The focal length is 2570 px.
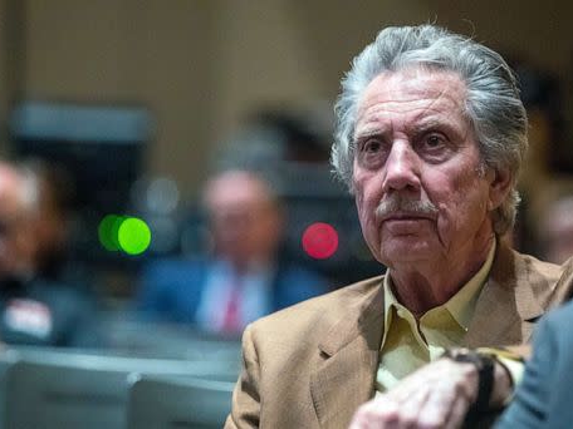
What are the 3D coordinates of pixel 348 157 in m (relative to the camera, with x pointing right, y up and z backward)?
(0.11, 0.10, -4.44)

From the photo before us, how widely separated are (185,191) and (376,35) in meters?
12.7

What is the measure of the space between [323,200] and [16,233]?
168 inches

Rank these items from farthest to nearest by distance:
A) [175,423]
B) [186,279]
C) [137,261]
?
1. [137,261]
2. [186,279]
3. [175,423]

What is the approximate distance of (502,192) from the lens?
4.40m

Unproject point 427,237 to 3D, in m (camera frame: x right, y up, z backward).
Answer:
(0.23, -0.04, -4.18)

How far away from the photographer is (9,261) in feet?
28.9

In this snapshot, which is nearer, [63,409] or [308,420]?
[308,420]

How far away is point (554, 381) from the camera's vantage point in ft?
9.03

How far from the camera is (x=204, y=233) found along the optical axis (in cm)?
1381

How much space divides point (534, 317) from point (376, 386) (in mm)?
291

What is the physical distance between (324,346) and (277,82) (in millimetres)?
12645

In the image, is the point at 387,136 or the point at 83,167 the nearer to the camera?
the point at 387,136

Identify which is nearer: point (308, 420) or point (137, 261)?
point (308, 420)

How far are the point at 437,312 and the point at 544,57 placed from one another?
507 inches

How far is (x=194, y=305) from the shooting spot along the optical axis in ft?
35.3

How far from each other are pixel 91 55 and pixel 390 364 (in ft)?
43.2

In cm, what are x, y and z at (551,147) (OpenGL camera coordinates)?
(152, 39, -1471)

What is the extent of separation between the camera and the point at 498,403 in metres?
3.21

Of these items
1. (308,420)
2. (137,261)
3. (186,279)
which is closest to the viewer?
(308,420)

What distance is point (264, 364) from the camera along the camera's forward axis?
4248mm

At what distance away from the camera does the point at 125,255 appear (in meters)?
14.4

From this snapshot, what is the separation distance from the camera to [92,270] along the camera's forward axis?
14.5 m
